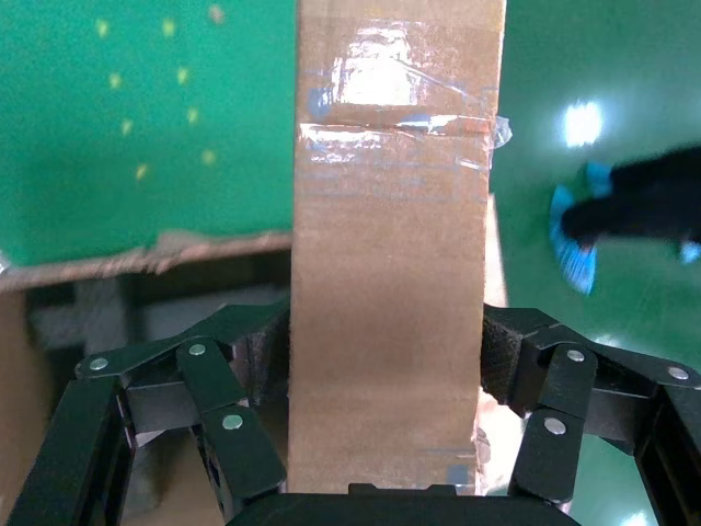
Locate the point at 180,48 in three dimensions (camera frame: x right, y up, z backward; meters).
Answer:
(-0.199, 0.250, -0.557)

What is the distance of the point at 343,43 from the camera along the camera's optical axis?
4.67 inches

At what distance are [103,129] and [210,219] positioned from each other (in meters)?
0.153

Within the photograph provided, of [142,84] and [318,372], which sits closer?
[318,372]

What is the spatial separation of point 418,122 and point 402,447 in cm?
8.5

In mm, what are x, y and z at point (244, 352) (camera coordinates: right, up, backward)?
(-26, -22, -116)

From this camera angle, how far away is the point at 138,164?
0.549 meters

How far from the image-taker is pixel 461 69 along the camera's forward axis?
0.121 m

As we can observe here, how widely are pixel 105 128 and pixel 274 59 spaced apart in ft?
0.699

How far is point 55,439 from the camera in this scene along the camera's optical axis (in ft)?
0.267

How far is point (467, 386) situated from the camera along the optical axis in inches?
5.03

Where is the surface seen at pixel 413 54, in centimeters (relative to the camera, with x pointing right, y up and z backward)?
(1.6, 5.2, -12.0)

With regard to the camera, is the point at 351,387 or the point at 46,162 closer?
the point at 351,387

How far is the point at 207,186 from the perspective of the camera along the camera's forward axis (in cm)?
57.2

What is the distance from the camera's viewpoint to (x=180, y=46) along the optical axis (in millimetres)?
557

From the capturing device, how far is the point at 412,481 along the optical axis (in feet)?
0.419

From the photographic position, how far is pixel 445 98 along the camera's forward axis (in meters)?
0.121

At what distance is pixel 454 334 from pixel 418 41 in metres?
0.076

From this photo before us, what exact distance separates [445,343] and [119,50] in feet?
1.860

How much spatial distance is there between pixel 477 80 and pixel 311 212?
0.054m
